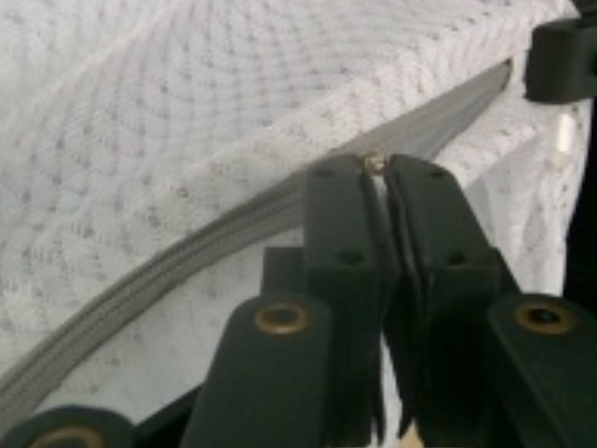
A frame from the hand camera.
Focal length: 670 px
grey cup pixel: Grey cup not found
